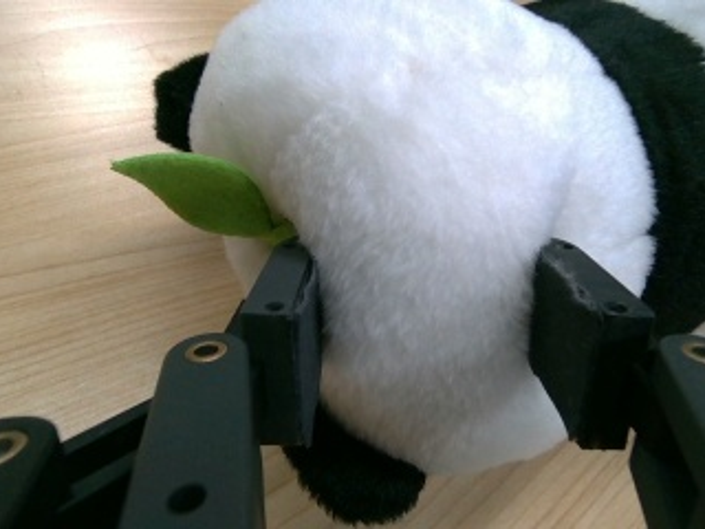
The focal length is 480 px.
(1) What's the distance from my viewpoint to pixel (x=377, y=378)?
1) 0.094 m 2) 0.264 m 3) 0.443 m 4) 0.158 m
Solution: 1) 0.094 m
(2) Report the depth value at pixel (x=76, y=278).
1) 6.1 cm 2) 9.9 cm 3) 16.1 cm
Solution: 3) 16.1 cm
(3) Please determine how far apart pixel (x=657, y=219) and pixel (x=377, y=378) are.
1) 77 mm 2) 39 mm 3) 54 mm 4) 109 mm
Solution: 1) 77 mm
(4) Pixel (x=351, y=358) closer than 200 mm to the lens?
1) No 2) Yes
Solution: 2) Yes
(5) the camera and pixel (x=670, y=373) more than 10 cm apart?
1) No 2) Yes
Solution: 1) No
